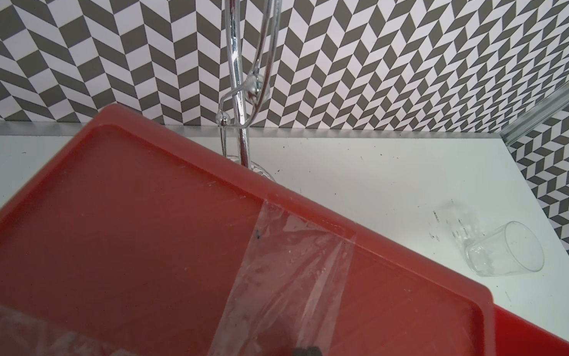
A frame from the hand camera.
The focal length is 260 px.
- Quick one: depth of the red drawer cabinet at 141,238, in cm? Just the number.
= 10.4
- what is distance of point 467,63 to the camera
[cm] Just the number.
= 47.1
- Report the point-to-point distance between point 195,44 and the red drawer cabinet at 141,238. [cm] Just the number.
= 29.5
